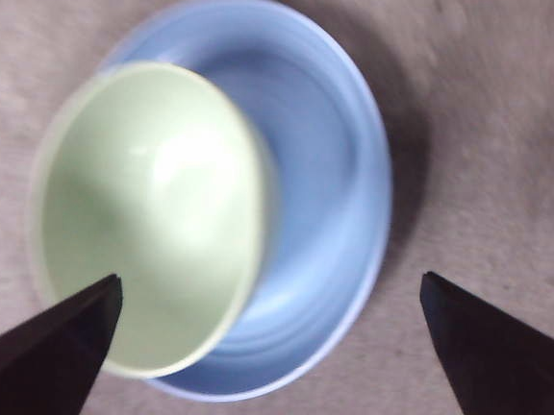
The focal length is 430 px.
Left or right: which way must the jaws travel to line up with the bowl at (146, 212)? Left.
How far forward along the tool axis does the bowl at (146, 212) sit relative to the gripper's fingertips? ~5.0 inches.
How far left or right of the fingertips is the plate at (331, 194)? 1.1 inches right.
How far forward must the end effector still travel before its fingertips draw level with the plate at (331, 194)? ~3.5 inches.
